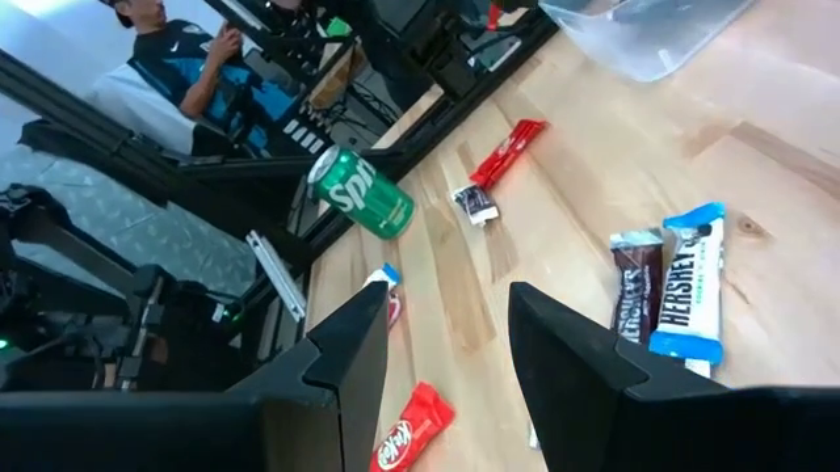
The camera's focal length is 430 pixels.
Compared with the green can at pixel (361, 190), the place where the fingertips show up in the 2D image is lower.
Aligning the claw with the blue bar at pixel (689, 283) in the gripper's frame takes 13.6cm right and 5.0cm down.
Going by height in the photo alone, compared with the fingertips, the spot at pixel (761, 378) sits lower.
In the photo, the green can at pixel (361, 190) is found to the left of the gripper.
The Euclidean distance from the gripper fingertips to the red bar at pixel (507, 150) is 34.9cm.
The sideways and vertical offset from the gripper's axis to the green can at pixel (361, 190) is 7.4cm left and 6.8cm down.
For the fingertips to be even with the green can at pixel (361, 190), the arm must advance 36.9cm.
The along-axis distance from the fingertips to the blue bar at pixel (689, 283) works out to 11.0cm.
